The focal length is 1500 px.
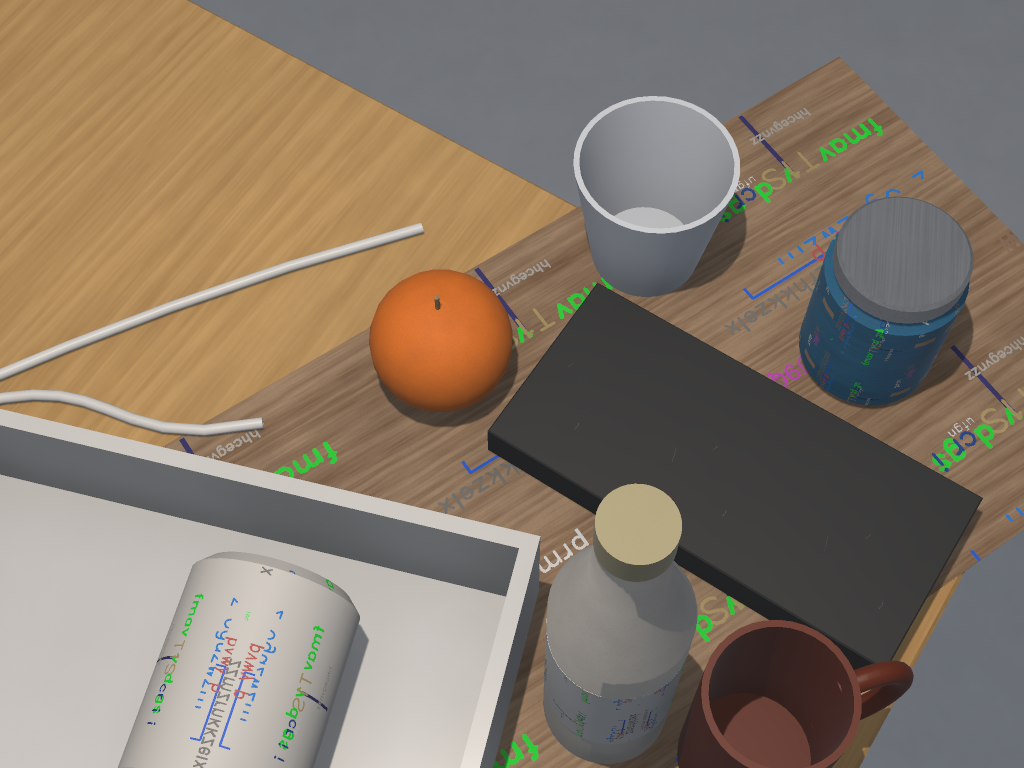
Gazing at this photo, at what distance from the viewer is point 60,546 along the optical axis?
75.4cm

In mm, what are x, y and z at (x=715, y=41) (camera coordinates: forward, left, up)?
(2020, -275, 463)

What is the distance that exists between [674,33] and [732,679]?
1.47 m

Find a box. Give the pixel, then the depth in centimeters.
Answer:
(738, 475), 74.6 centimeters

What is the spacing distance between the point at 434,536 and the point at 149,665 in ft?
0.52

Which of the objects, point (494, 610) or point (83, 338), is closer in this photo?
point (494, 610)

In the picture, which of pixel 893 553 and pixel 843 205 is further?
pixel 843 205

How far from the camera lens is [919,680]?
162.0cm

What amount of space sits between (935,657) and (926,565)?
3.176 ft

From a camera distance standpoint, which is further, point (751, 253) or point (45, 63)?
point (45, 63)

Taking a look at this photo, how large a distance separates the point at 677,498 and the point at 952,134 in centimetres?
135.8

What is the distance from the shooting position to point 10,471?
76.3 centimetres

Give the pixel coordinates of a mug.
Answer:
(782, 700)

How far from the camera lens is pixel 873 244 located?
0.72 meters

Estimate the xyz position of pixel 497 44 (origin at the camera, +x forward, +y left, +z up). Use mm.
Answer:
(2020, 20, 459)

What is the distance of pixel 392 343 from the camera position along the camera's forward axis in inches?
29.24

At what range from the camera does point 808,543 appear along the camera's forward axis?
0.73 metres

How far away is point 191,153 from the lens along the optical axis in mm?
867

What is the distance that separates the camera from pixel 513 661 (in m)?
0.69
